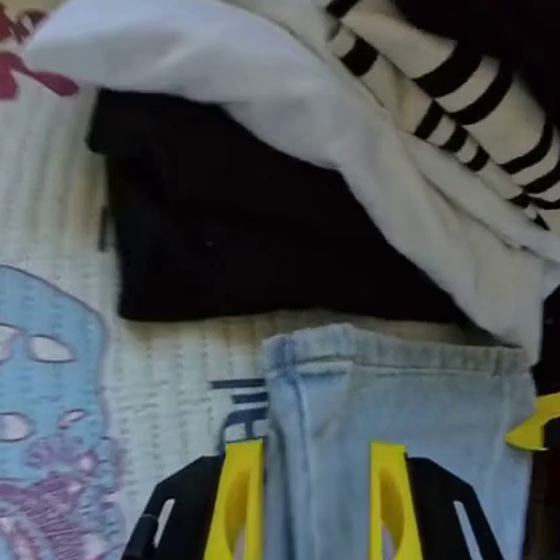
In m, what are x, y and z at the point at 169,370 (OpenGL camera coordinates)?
(-0.049, -0.037, -0.156)

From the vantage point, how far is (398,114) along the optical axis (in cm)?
16.9

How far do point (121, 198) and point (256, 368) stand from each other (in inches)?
3.86

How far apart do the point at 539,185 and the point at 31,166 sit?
0.238 m

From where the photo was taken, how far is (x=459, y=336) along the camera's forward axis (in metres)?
0.263

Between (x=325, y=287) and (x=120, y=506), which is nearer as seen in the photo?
(x=120, y=506)

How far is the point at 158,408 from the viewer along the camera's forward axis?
14.7 centimetres

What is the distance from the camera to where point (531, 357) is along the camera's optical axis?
0.248 meters

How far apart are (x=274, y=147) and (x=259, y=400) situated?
11.3 cm

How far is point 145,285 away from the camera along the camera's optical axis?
148 mm

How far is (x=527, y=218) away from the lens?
19.0cm

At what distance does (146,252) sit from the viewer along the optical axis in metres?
0.146

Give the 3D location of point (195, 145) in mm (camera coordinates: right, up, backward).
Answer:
(-32, 54, -146)

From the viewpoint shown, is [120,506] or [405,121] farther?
[405,121]

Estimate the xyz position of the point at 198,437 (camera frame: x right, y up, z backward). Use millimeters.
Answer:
(-37, -66, -150)

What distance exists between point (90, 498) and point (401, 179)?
0.190 metres

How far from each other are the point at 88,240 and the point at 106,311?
0.034 metres

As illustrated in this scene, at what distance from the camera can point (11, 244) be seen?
14.3 centimetres

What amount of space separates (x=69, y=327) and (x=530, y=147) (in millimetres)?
217

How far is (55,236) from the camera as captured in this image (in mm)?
153
